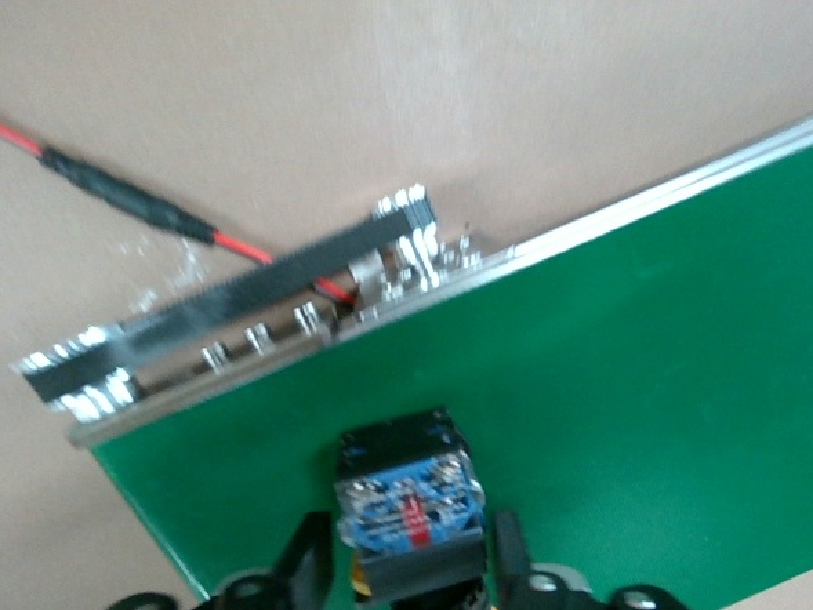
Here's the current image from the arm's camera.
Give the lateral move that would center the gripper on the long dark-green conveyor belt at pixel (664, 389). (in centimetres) right: 7.8
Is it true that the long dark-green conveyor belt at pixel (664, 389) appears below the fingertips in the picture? no
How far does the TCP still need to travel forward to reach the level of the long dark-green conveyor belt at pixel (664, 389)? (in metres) 0.005
